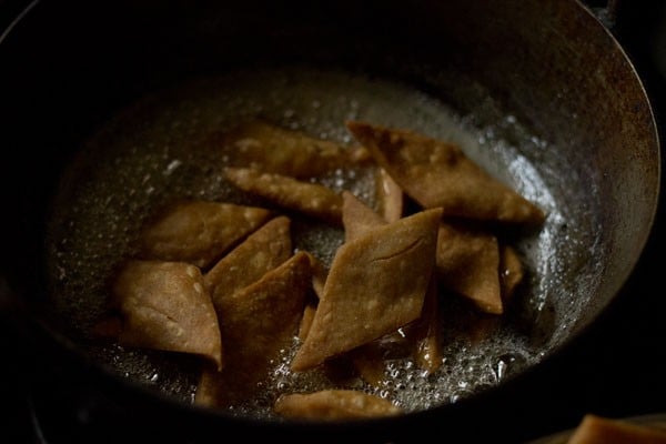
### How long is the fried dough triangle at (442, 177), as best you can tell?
7.0cm

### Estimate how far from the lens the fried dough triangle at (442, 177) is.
41.2cm

